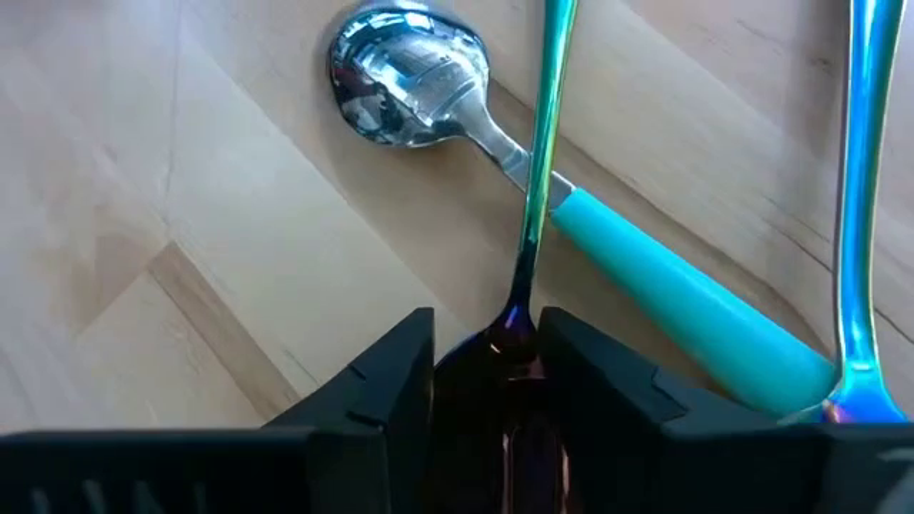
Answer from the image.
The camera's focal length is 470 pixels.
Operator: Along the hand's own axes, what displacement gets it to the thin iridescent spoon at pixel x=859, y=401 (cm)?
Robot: Move the gripper 6.6 cm right, 0.1 cm down and 2.3 cm back.
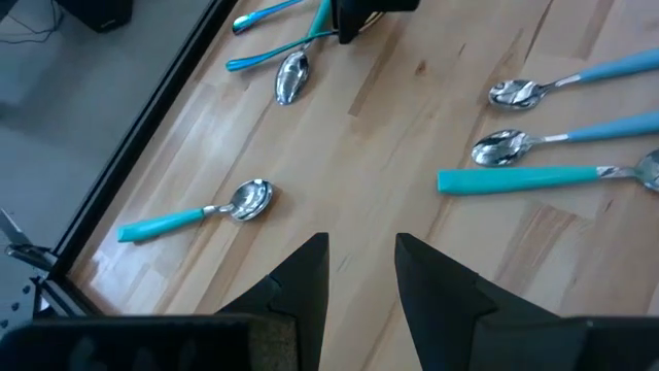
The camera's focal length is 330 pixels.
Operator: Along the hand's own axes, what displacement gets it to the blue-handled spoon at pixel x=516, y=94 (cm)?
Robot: Move the gripper 14.1 cm right, 3.5 cm up and 18.8 cm forward.
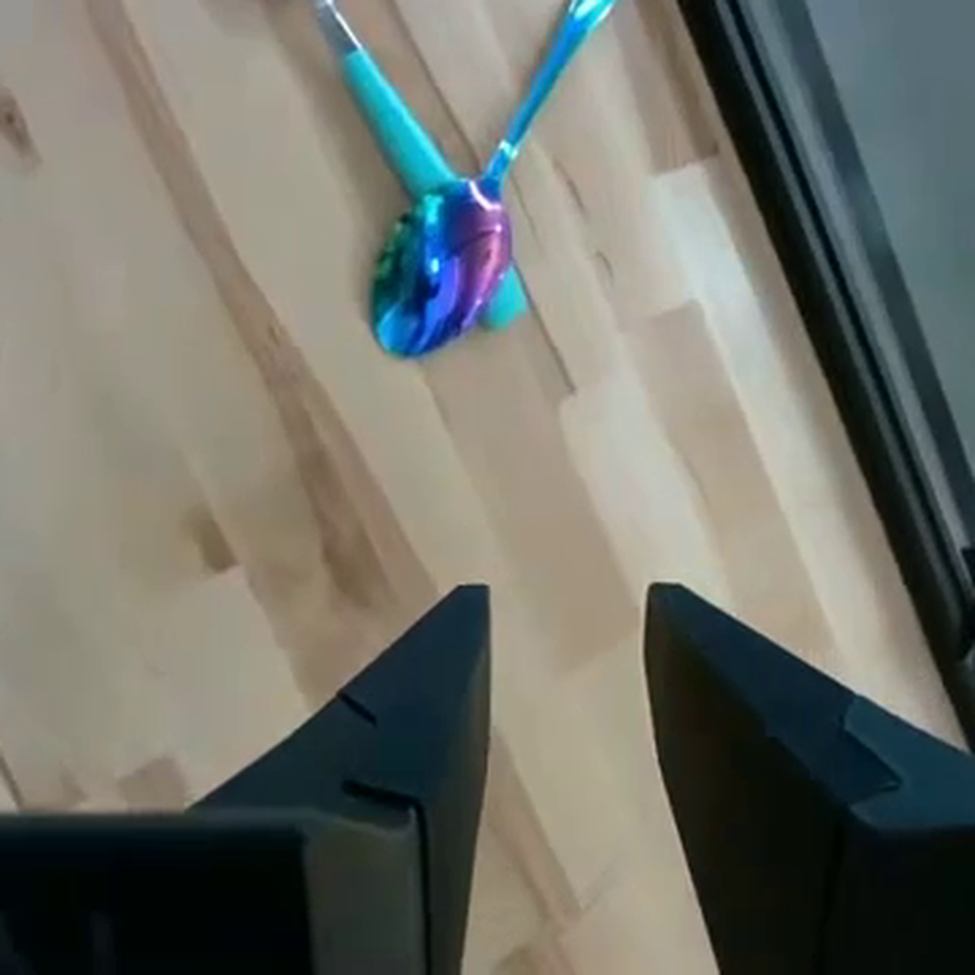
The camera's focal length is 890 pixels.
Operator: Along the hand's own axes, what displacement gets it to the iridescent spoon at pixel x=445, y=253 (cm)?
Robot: Move the gripper 3.3 cm left, 2.2 cm up and 22.8 cm forward.
